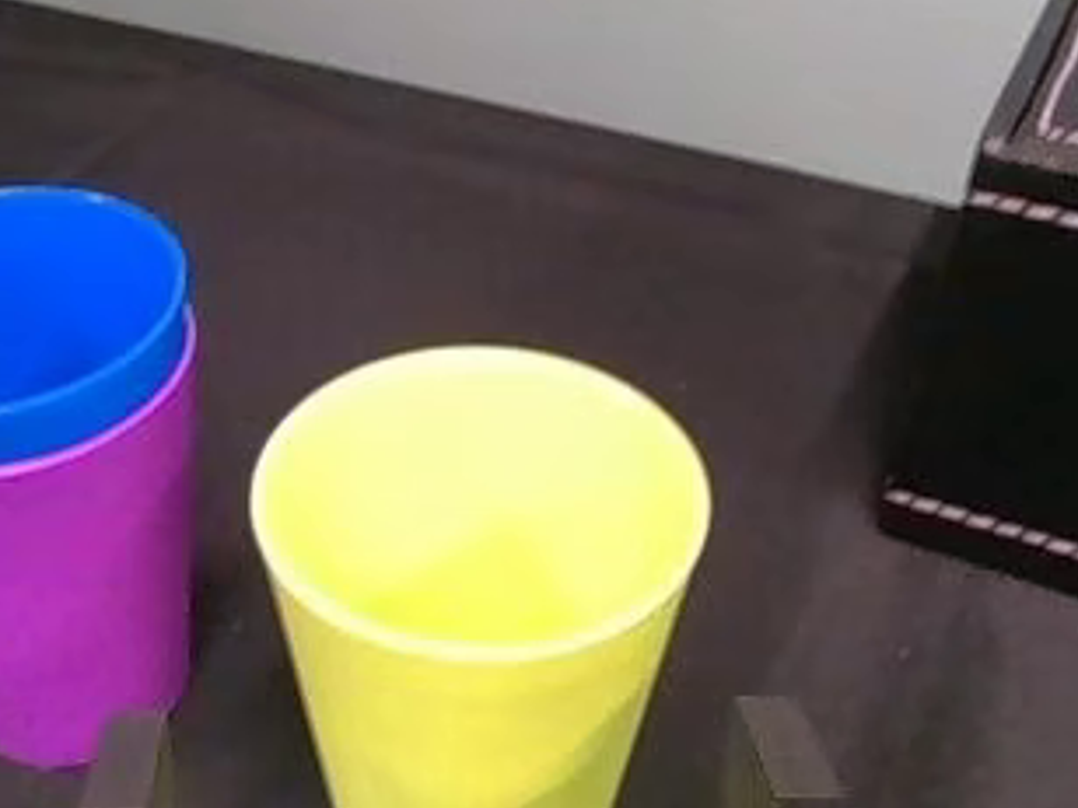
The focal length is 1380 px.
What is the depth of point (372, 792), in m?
0.203
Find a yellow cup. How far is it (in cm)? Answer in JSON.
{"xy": [477, 515], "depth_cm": 23.3}
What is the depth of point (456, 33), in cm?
77.0
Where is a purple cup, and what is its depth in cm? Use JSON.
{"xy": [43, 568], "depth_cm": 21.6}
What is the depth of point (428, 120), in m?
0.460
